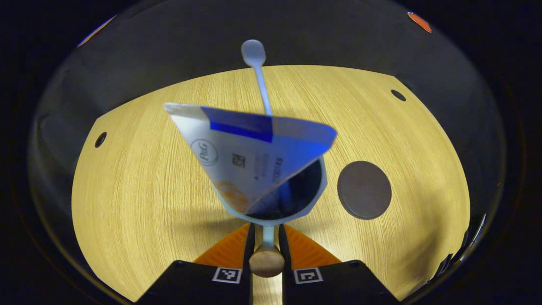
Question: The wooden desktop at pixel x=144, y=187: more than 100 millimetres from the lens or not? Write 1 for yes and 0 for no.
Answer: 1

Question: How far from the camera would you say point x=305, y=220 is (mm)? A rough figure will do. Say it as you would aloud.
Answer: one hundred eighty-nine millimetres

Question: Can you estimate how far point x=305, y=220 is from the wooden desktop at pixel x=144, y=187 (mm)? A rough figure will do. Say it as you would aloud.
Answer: two hundred seventy millimetres

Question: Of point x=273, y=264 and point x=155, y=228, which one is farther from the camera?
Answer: point x=155, y=228

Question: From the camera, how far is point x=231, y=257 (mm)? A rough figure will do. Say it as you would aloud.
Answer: eighty-one millimetres

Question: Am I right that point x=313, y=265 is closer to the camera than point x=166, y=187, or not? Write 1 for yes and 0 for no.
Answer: 1

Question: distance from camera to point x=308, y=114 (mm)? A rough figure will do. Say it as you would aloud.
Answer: two hundred ninety-six millimetres

